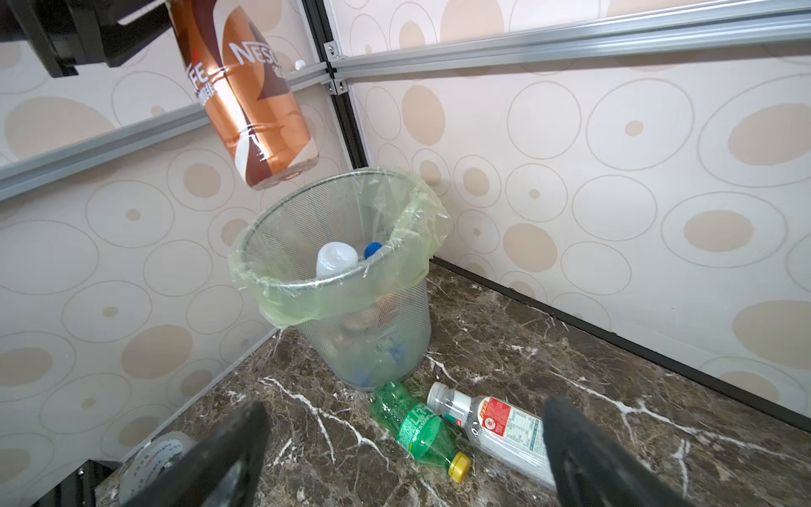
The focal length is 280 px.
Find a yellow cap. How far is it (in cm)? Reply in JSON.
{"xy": [460, 465], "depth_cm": 36.2}
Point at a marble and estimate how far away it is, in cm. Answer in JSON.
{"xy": [730, 456], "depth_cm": 35.3}
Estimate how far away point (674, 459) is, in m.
0.361
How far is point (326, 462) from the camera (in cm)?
43.3
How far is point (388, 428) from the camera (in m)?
0.418
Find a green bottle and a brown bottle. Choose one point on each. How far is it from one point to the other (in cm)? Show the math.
Green bottle: pixel (398, 410), depth ≈ 41.2 cm
Brown bottle: pixel (235, 72), depth ≈ 17.3 cm
Gap across the image ≈ 33.1 cm
Depth gap = 41.2 − 17.3 = 23.9 cm
Distance = √(gap across the image² + depth gap²) = √(33.1² + 23.9²) = 40.8 cm
